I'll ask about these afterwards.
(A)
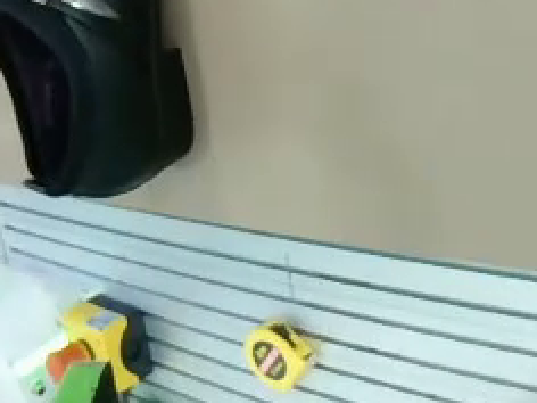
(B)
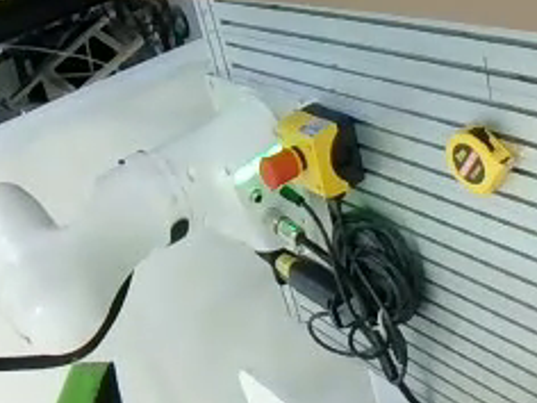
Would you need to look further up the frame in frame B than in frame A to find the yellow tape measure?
Yes.

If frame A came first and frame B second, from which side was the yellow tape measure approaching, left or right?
Left.

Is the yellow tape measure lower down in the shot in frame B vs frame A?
No.

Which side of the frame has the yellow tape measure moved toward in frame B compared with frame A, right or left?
Right.

